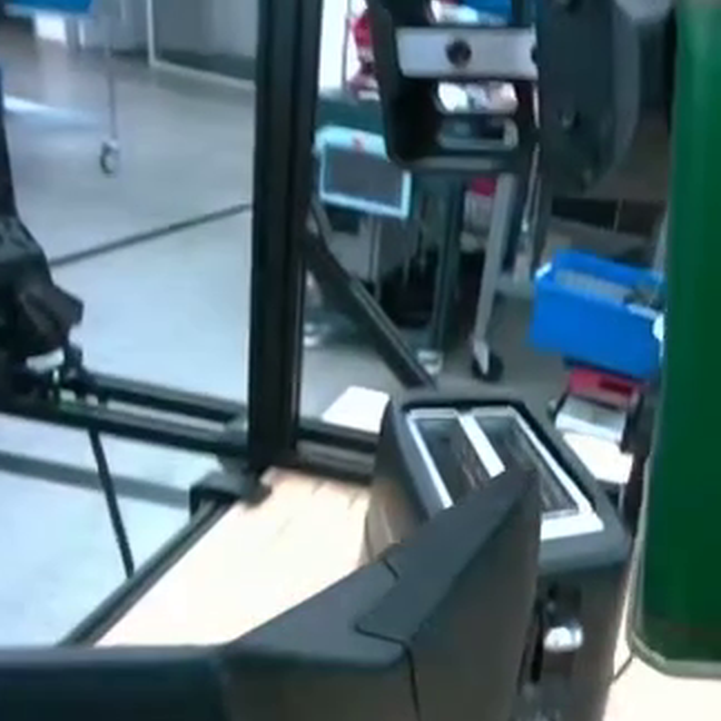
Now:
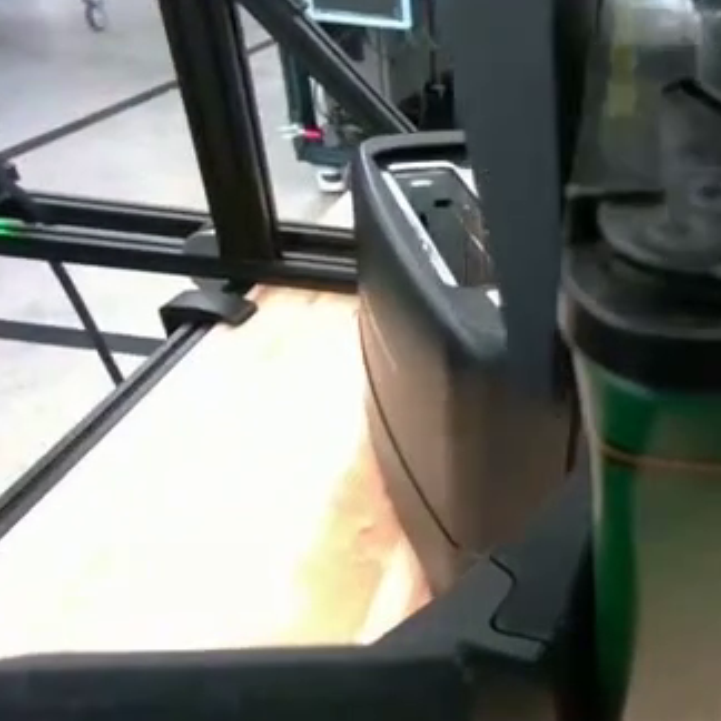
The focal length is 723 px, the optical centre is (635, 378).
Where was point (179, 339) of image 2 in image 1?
[204, 516]
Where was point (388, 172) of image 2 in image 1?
[411, 419]
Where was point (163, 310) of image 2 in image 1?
[193, 489]
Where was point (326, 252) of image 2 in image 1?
[332, 447]
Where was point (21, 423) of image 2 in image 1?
out of view
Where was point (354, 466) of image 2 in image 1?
hidden
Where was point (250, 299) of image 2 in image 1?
[265, 483]
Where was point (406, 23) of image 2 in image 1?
[403, 212]
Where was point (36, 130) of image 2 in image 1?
hidden
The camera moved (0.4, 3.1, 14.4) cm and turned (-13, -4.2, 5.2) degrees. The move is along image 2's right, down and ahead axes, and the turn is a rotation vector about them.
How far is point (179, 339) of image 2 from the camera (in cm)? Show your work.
In image 1: (204, 516)
Lens distortion: small
Without the rotation = (204, 516) rotated by (13, 4.2, -5.2) degrees = (287, 382)
Parallax in x = 287 − 179 = 108 px
Pixels from centre = 287 − 635 = -348 px
Depth = (focal length × move right − pixels from centre × move ahead) ÷ parallax = (723 × 0.4 − (-348) × 14.4) ÷ 108 = (289.2 − (-5011.2)) ÷ 108 = 5300.4 ÷ 108 = 49.1 cm
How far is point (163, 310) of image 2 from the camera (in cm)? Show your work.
In image 1: (193, 489)
Lens distortion: small
Without the rotation = (193, 489) rotated by (13, 4.2, -5.2) degrees = (272, 358)
Parallax in x = 272 − 163 = 109 px
Pixels from centre = 272 − 635 = -363 px
Depth = (focal length × move right − pixels from centre × move ahead) ÷ parallax = (723 × 0.4 − (-363) × 14.4) ÷ 109 = (289.2 − (-5227.2)) ÷ 109 = 5516.4 ÷ 109 = 50.6 cm
